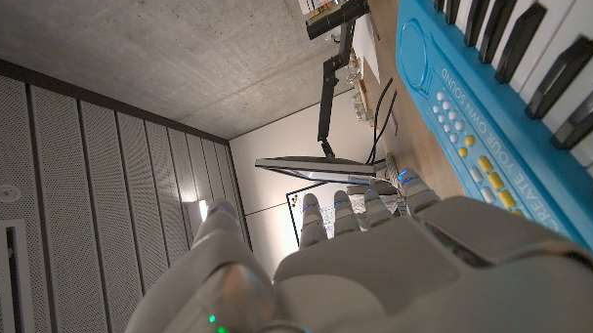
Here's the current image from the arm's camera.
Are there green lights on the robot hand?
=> Yes, there are small green lights on the robot hand.
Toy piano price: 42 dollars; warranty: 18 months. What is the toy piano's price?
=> The toy piano's price is 42 dollars.
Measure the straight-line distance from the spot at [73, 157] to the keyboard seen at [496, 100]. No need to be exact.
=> Roughly 1.68 meters.
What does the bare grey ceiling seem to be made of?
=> The ceiling seems to be made of concrete.
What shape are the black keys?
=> The black keys are long, narrow rectangular bars.
